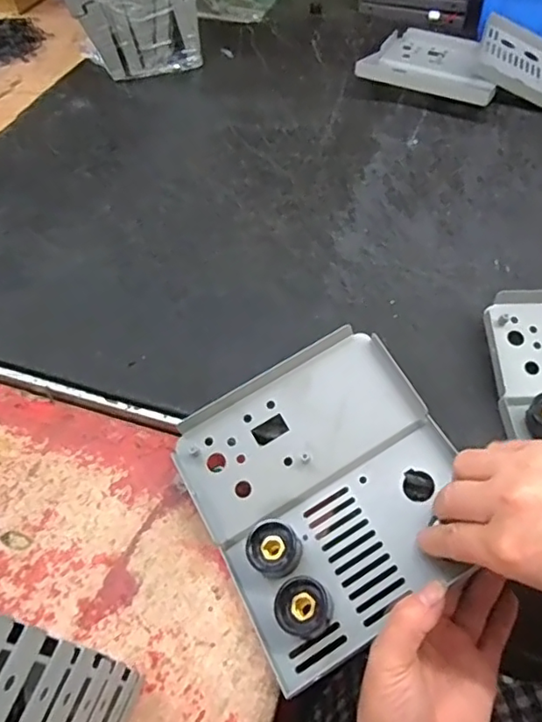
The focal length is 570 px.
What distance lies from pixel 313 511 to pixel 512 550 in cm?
13.9

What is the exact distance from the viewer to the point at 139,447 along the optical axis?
0.419 meters

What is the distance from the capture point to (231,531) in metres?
0.370

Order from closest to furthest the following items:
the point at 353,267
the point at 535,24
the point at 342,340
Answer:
the point at 342,340 → the point at 353,267 → the point at 535,24

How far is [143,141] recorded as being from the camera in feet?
2.086

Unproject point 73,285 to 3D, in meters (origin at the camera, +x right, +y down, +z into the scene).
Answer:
(-0.167, -0.065, 0.501)

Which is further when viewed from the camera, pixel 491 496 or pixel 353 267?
pixel 353 267

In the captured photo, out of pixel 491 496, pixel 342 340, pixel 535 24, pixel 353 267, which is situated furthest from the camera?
pixel 535 24

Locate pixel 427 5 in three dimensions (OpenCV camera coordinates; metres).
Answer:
(0.222, -0.504, 0.765)

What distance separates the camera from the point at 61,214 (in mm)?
557

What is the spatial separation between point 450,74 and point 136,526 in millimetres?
601

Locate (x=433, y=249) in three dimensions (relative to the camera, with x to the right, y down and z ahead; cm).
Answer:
(14.5, -9.9, 49.1)

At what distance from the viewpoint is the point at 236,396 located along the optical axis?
393 millimetres

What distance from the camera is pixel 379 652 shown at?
1.003 ft

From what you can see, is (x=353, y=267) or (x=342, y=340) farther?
(x=353, y=267)

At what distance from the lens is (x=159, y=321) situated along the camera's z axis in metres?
0.466

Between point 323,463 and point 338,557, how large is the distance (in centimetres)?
5.8

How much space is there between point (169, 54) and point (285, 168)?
0.864ft

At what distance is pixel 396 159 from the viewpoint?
0.575 meters

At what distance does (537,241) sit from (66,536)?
0.446m

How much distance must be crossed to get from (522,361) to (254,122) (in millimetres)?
419

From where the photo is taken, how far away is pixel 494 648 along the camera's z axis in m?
0.345

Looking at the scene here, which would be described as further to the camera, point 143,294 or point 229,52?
point 229,52
